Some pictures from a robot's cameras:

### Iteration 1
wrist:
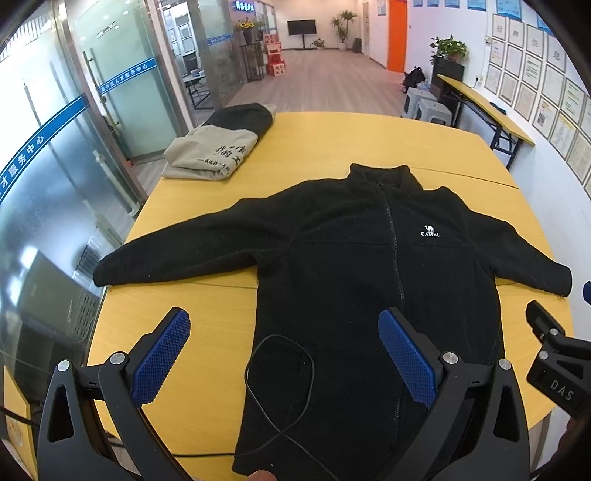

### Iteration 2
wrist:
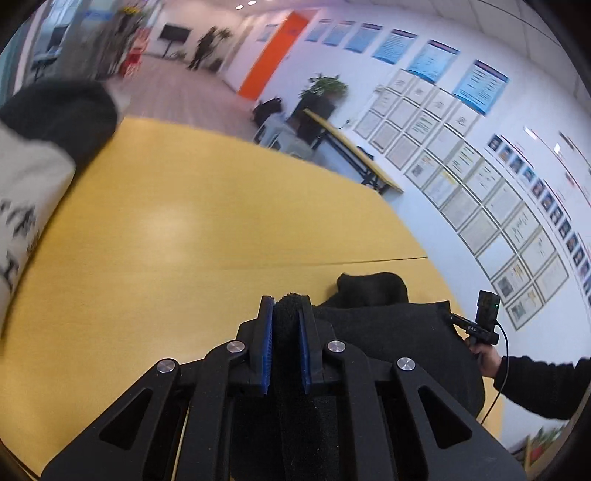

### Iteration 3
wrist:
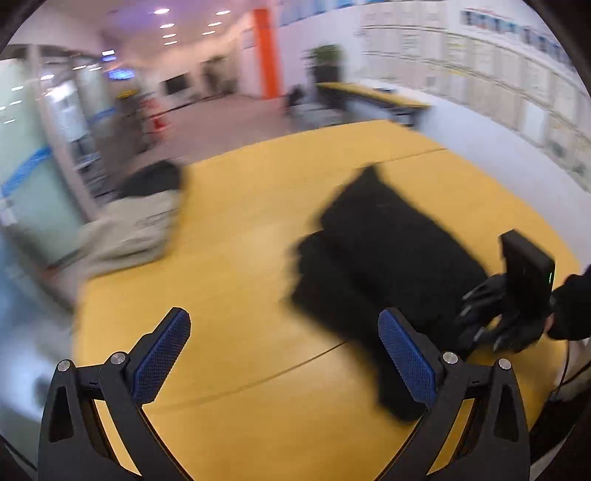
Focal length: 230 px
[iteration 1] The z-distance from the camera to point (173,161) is 24 inches.
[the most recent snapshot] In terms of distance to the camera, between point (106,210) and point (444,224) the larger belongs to point (106,210).
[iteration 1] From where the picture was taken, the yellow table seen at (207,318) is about 15 inches away.
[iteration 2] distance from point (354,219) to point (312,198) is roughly 4 inches
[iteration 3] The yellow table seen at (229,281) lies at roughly 13 inches from the camera.
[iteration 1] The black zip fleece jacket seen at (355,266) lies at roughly 16 inches from the camera.
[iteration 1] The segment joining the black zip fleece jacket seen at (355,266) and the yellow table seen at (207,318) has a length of 11 inches.
